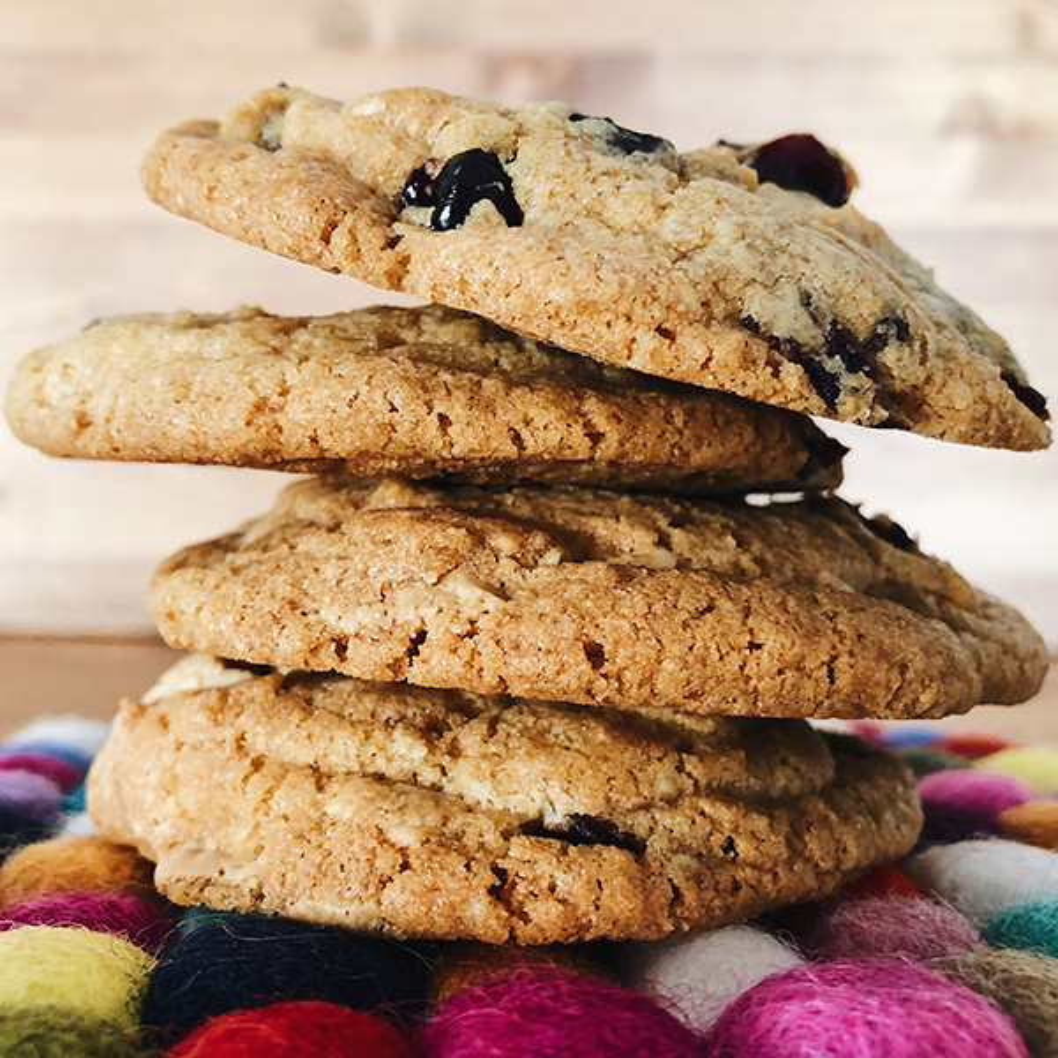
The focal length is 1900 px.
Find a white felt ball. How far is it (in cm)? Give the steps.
Pixel: (706, 968)
Edge pixels: (625, 981), (797, 954)
Apparent size = sqrt((797 - 625)**2 + (981 - 954)**2) = 174 px
Real size ~ 1.5 cm
Distance from the camera = focal length * real size / apparent size = 1900 * 1.5 / 174 = 16.4 cm
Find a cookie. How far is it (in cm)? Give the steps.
Pixel: (609, 251)
Edge pixels: (171, 131), (1039, 399)
Apparent size = sqrt((1039 - 171)**2 + (399 - 131)**2) = 908 px
Real size ~ 7.9 cm
Distance from the camera = focal length * real size / apparent size = 1900 * 7.9 / 908 = 16.5 cm
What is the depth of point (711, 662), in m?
0.162
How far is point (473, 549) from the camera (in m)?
0.169
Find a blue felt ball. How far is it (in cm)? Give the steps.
Pixel: (277, 972)
Edge pixels: (150, 979), (425, 965)
Apparent size = sqrt((425 - 150)**2 + (979 - 965)**2) = 275 px
Real size ~ 2.3 cm
Distance from the camera = focal length * real size / apparent size = 1900 * 2.3 / 275 = 15.9 cm
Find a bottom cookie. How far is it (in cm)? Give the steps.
Pixel: (484, 806)
Edge pixels: (89, 785), (914, 834)
Apparent size = sqrt((914 - 89)**2 + (834 - 785)**2) = 826 px
Real size ~ 7.5 cm
Distance from the camera = focal length * real size / apparent size = 1900 * 7.5 / 826 = 17.3 cm
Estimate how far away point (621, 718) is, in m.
0.177
